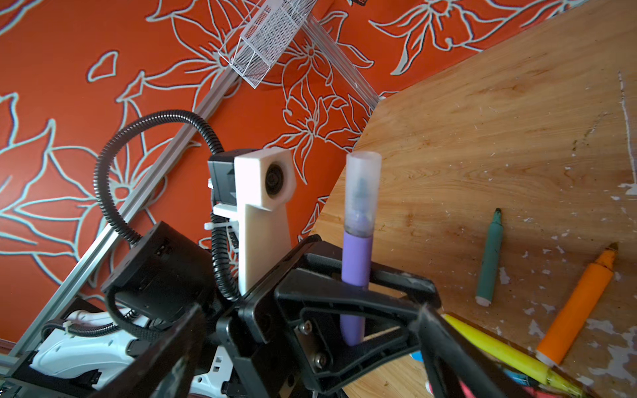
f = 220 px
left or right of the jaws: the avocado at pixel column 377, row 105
can't see any avocado
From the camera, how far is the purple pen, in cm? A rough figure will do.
11
